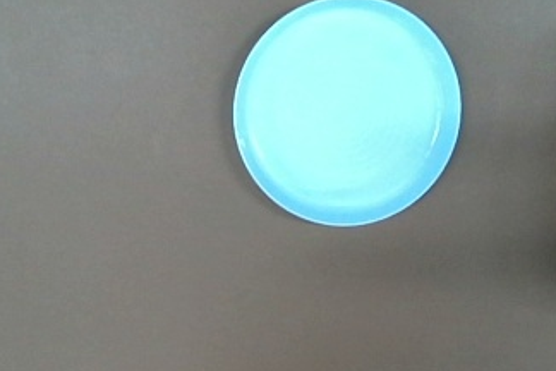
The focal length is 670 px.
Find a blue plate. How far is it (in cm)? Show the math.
Location: (349, 93)
Opposite edges: (265, 192), (428, 29)
Size in pixels = sqrt((428 - 265)^2 + (192 - 29)^2) = 231 px
True size ≈ 18.6 cm
Distance = focal length * true size / size in pixels = 670 * 18.6 / 231 = 53.9 cm
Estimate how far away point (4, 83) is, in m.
0.559
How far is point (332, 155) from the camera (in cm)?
56.8
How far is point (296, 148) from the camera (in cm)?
56.7
